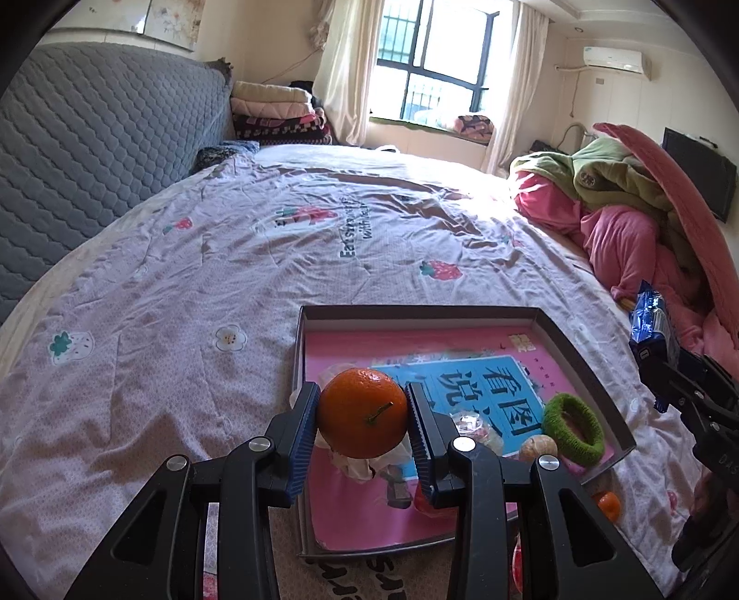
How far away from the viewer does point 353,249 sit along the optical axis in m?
0.44

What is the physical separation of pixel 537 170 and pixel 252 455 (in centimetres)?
111.7

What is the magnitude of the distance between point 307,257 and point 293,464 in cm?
35.5

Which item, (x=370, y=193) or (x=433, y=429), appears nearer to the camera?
(x=433, y=429)

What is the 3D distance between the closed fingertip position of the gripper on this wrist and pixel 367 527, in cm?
10.4

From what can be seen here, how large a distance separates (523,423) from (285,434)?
22.6cm

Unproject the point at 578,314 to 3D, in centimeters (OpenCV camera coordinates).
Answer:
(37.2, -0.4, 39.8)

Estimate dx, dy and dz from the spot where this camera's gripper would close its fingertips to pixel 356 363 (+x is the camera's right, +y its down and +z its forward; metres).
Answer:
(-0.008, 0.010, 0.136)

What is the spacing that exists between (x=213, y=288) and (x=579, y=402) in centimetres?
42.3

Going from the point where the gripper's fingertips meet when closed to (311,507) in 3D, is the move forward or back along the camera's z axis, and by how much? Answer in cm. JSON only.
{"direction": "forward", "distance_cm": 2.3}

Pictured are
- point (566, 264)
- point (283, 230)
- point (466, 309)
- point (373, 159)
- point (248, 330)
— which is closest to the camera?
point (248, 330)

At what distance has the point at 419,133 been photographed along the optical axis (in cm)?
234.2

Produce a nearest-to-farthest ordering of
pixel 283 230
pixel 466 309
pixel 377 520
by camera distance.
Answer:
pixel 377 520 → pixel 466 309 → pixel 283 230

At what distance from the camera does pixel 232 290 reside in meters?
0.31

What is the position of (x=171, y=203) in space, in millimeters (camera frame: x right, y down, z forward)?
(-435, -254, 494)

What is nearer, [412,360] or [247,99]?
[412,360]

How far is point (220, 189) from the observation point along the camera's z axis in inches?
22.71

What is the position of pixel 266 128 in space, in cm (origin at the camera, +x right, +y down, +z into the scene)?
(-59.7, -114.6, 138.1)

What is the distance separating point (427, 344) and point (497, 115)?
3.14 metres

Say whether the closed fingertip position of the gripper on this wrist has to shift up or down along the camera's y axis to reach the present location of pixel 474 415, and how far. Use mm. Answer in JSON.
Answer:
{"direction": "down", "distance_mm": 31}

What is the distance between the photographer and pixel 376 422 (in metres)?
0.10

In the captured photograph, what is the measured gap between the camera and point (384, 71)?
2341 mm

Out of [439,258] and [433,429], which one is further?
[439,258]

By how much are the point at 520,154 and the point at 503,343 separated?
3.17 m

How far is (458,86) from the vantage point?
2474 mm

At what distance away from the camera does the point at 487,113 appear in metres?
2.41

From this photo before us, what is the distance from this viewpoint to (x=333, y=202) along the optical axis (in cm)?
57.5
